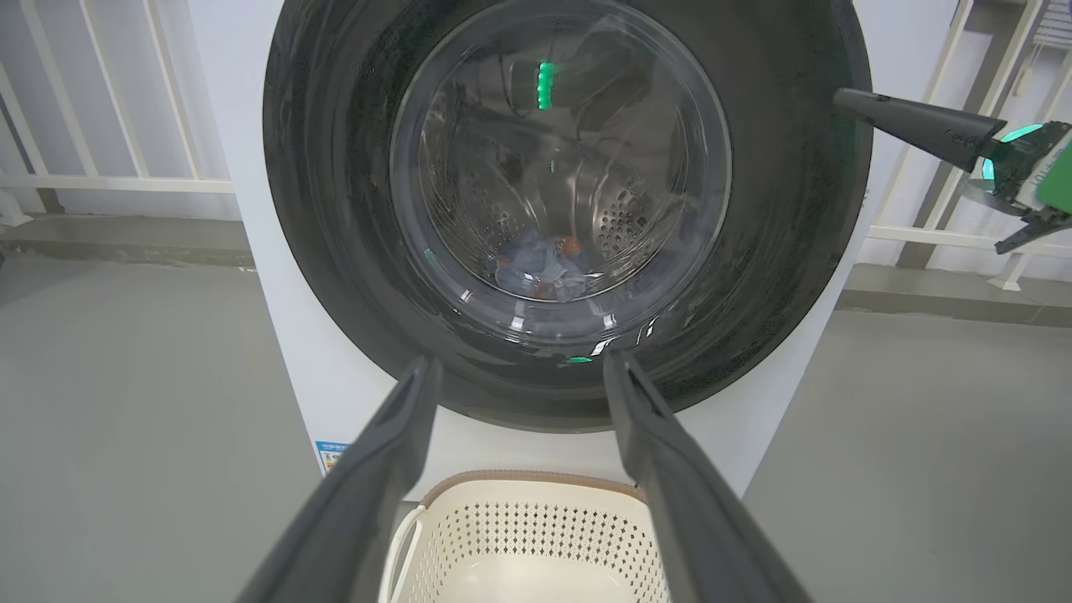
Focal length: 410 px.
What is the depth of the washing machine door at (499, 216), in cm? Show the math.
Actual span ≈ 45.2 cm
Edges: (278, 216), (855, 216)
Span in the image = 855 - 278 = 577 px
Distance from the camera = focal length × actual span / span in the image = 410 × 45.2 / 577 = 32.1 cm
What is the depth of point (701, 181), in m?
0.344
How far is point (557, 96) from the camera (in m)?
0.339
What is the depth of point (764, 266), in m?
0.339
